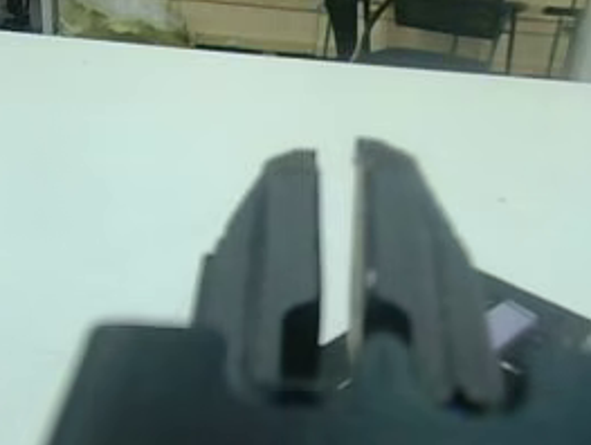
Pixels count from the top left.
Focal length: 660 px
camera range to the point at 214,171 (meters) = 0.41
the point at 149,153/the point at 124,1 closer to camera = point at 149,153
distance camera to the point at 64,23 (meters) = 3.02
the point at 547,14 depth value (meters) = 3.19
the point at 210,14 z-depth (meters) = 3.14
